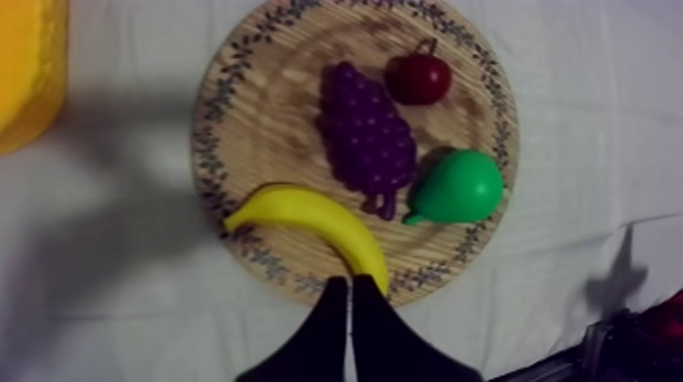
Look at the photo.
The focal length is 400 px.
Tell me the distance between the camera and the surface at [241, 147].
approx. 13.1 inches
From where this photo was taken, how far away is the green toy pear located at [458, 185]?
approx. 13.1 inches
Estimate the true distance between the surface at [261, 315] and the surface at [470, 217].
approx. 8.4 inches
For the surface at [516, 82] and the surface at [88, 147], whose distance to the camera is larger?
the surface at [516, 82]
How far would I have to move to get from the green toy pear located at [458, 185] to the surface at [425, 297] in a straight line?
approx. 5.3 inches
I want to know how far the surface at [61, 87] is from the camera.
approx. 10.6 inches
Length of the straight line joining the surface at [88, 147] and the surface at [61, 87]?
approx. 2.5 inches
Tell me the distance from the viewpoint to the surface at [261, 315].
approx. 14.1 inches
